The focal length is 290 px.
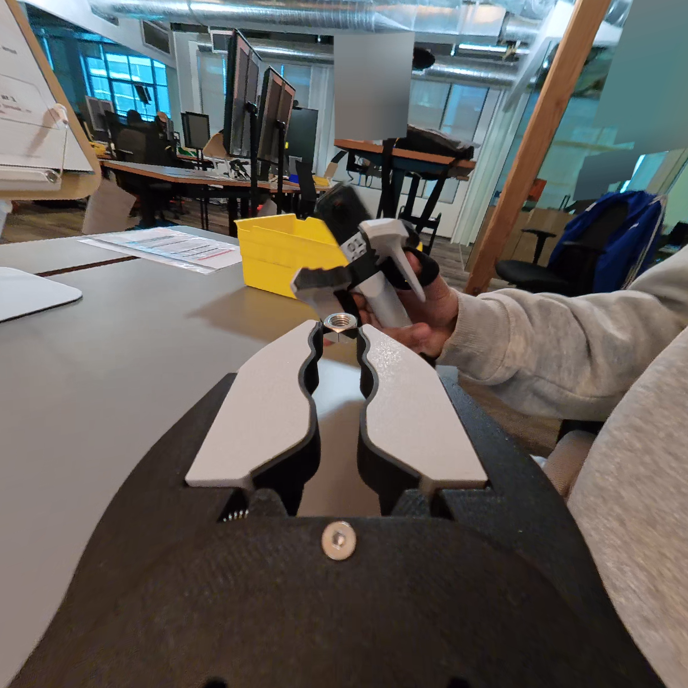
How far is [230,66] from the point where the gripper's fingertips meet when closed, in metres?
1.150

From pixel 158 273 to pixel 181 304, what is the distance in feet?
0.437

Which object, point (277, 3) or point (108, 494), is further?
point (277, 3)

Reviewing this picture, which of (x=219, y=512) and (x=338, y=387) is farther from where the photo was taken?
(x=338, y=387)

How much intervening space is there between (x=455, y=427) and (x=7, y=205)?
473 mm

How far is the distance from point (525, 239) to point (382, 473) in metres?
4.460

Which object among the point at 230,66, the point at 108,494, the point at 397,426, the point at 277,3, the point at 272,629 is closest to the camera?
the point at 272,629

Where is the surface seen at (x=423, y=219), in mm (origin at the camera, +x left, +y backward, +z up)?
(-429, -1554, 670)

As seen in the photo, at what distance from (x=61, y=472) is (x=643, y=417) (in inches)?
15.36

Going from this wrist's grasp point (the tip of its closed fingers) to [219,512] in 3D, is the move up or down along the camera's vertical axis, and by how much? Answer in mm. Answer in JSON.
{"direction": "down", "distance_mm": 43}

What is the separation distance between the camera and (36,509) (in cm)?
16.3

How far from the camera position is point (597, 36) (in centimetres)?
273.5

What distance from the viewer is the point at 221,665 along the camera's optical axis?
0.038 m

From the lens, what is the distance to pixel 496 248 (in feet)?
8.249

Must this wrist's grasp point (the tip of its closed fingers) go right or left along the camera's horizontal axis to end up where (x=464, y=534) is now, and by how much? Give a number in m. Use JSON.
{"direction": "right", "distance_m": 0.023}

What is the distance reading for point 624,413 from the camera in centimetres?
21.3

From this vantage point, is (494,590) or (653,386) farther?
(653,386)

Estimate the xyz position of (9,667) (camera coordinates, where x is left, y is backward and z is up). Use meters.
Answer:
(0.134, -0.115, -0.129)

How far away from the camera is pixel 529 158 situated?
220.2 cm

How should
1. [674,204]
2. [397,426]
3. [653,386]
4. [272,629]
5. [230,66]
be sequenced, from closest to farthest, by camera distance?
[272,629]
[397,426]
[653,386]
[230,66]
[674,204]

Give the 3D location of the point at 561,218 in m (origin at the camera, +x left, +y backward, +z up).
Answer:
(-2.512, -3.331, 1.449)

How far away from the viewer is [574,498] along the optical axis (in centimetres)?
21.1

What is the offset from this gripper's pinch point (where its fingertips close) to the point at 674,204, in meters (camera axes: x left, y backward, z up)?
(-3.697, -3.080, 1.549)

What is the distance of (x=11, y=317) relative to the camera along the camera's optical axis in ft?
1.013

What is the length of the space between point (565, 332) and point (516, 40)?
18.909 ft

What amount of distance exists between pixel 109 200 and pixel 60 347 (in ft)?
8.566

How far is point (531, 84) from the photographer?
411.4cm
